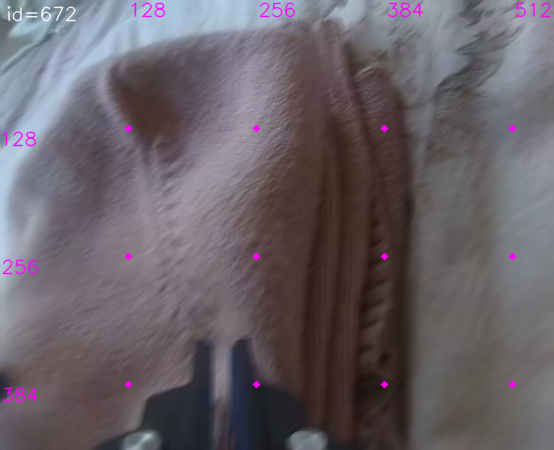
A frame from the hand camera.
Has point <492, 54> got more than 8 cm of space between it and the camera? yep
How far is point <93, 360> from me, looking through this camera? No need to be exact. 17 cm
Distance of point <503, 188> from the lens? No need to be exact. 15 cm
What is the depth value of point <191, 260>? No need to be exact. 16 cm
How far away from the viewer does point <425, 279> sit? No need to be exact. 16 cm
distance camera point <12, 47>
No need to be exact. 88 cm
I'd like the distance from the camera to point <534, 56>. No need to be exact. 16 cm
